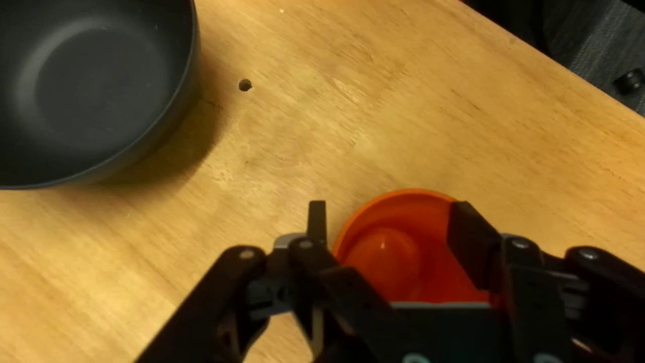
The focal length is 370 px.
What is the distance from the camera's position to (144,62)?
26.9 centimetres

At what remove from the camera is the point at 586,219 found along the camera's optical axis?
0.26m

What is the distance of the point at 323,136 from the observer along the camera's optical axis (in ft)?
0.88

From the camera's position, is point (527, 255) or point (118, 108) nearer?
point (527, 255)

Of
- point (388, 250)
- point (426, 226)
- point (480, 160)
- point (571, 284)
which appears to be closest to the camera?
point (571, 284)

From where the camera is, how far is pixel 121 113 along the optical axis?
26.2cm

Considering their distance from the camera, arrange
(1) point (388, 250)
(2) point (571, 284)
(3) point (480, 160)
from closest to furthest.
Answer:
(2) point (571, 284), (1) point (388, 250), (3) point (480, 160)

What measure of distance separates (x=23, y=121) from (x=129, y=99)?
0.07 metres

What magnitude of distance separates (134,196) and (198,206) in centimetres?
4.6

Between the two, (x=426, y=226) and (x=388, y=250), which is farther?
(x=388, y=250)

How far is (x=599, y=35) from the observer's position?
3.713 ft

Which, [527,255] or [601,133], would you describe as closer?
[527,255]

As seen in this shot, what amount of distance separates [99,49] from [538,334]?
0.31 m

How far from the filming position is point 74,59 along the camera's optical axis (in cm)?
26.8

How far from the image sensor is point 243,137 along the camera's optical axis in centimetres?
26.7

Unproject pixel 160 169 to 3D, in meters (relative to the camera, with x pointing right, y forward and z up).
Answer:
(-0.116, 0.263, 0.010)

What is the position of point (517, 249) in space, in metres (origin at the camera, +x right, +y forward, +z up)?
(0.063, 0.120, -0.022)

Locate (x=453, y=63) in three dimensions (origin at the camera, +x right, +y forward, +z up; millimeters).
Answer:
(97, 279, 90)

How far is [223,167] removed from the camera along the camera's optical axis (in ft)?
0.86

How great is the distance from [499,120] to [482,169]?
0.130 ft

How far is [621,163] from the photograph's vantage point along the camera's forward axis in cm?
26.6

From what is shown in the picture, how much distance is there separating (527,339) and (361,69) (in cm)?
23.5

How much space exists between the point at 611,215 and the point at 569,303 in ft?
0.63
